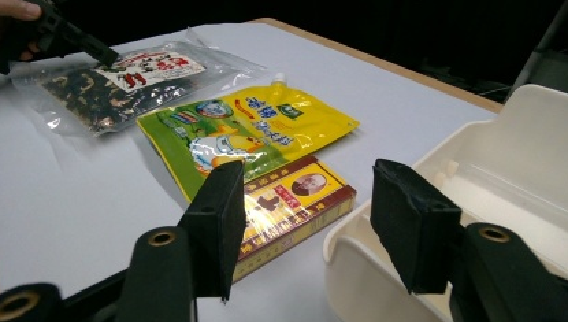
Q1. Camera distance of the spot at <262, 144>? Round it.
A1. 12 in.

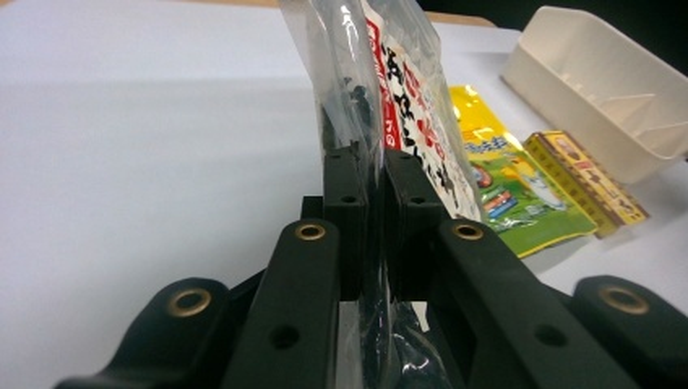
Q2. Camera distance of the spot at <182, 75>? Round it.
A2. 11 in.

